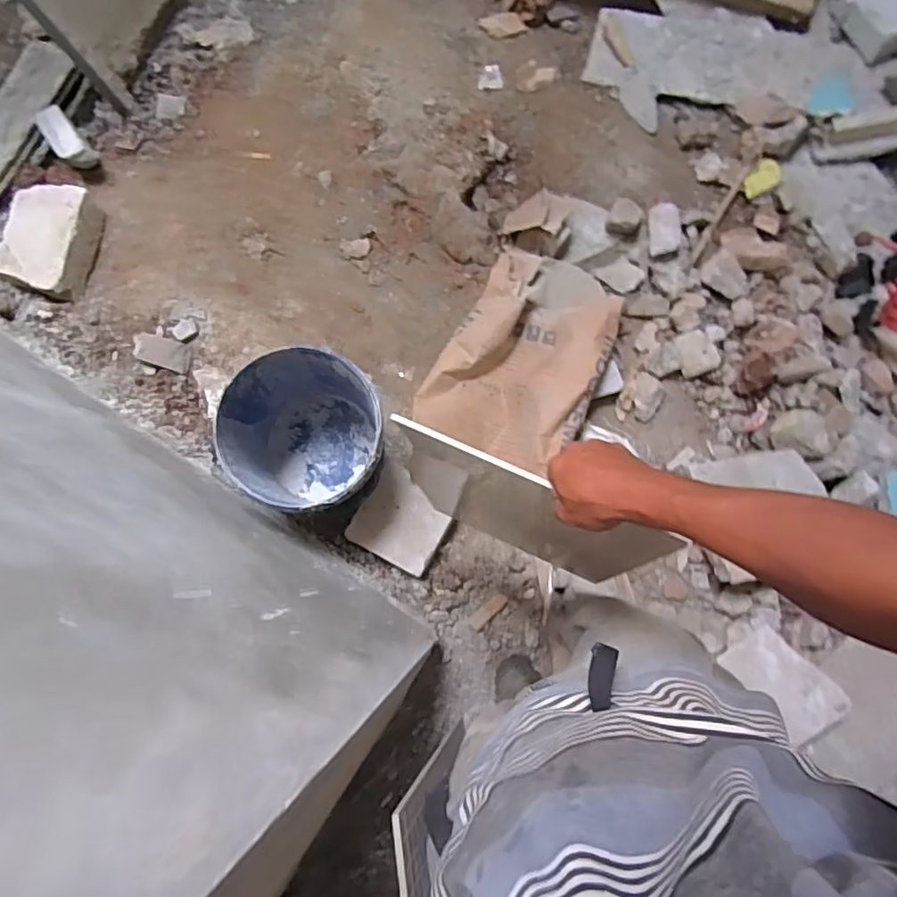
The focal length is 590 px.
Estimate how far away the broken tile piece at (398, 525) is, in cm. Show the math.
Edges: (406, 469), (360, 547)
Real size ≈ 20.5 cm
Apparent size = √((406 - 360)² + (547 - 469)²) = 91 px
Distance = focal length · real size / apparent size = 590 · 20.5 / 91 = 132.9 cm
